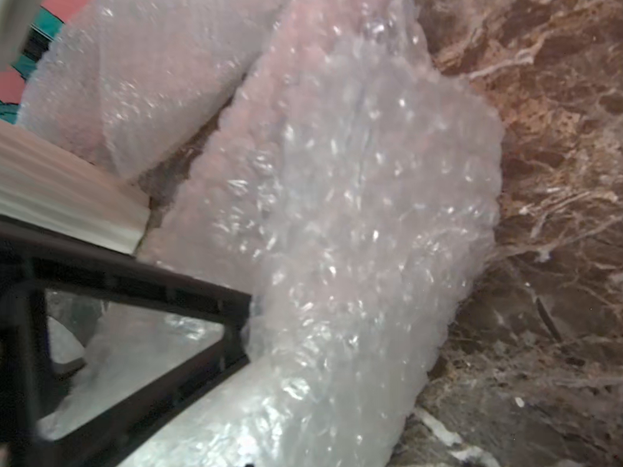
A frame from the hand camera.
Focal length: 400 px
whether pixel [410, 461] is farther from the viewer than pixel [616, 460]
yes
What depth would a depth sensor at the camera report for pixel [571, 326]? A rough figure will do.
Pixel [571, 326] appears at a camera distance of 13 cm.
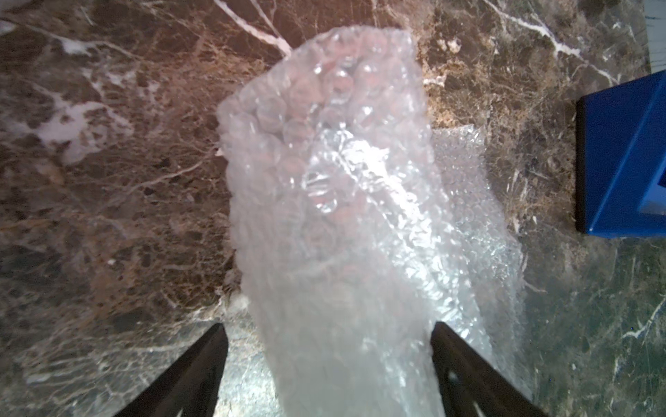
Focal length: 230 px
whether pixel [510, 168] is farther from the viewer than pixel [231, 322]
yes
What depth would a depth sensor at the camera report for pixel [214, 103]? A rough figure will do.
Pixel [214, 103] appears at a camera distance of 13 cm.
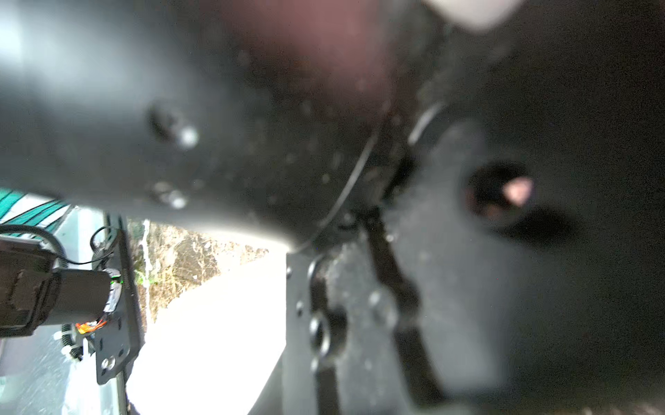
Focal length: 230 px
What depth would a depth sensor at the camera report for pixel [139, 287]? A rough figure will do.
Pixel [139, 287] appears at a camera distance of 31 cm.
